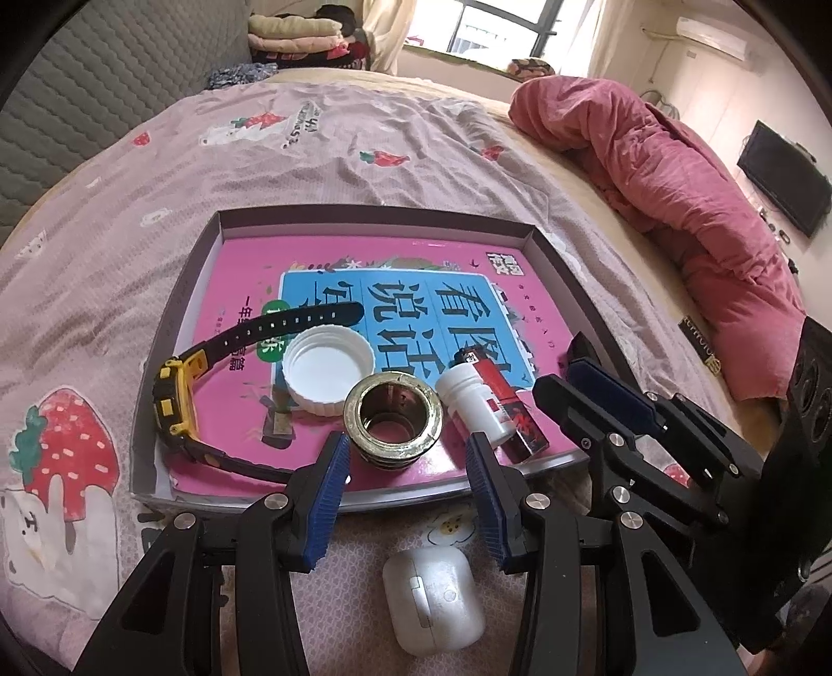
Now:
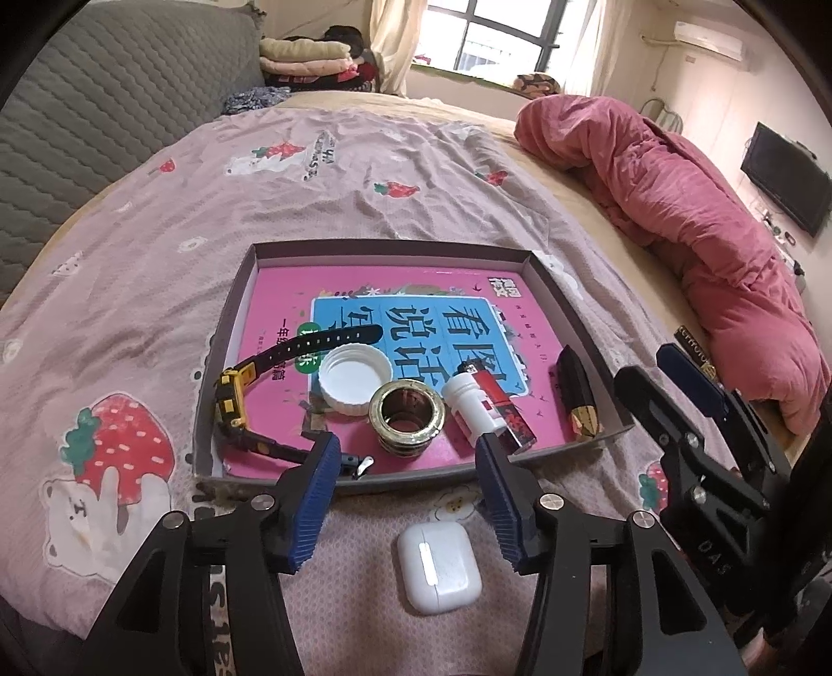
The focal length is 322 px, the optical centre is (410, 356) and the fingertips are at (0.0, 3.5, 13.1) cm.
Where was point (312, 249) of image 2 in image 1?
[284, 217]
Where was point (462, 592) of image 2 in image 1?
[462, 627]
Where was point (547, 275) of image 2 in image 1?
[553, 253]
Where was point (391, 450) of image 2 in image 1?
[373, 463]
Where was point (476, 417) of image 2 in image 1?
[480, 419]
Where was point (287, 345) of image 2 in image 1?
[247, 327]
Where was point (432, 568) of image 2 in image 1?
[425, 599]
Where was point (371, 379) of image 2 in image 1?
[348, 369]
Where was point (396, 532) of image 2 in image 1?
[380, 560]
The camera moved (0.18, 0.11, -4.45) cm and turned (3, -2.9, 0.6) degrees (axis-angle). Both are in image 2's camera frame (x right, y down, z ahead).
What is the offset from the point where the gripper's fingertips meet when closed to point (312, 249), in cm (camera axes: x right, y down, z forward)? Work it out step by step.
Match in image 1: (284, 217)
Lens distortion: too large to triangulate
Depth ≈ 29.2 cm
Right of the camera ≈ -9.6 cm
Down from the camera ≈ -10.4 cm
From the fingertips = (right, down, depth) − fingertips = (-9.6, -10.4, 29.2) − (0.0, 3.5, 13.1) = (-9.6, -13.9, 16.1) cm
Would closing now pinch that exact spot? no
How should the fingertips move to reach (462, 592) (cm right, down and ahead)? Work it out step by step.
Match in image 1: (462, 627)
Lens distortion: too large to triangulate
Depth ≈ 14.3 cm
Right of the camera ≈ 2.9 cm
Down from the camera ≈ 13.3 cm
From the fingertips = (right, down, depth) − fingertips = (2.9, 13.3, 14.3) − (0.0, 3.5, 13.1) = (2.9, 9.8, 1.2) cm
Would closing now pinch that exact spot? no
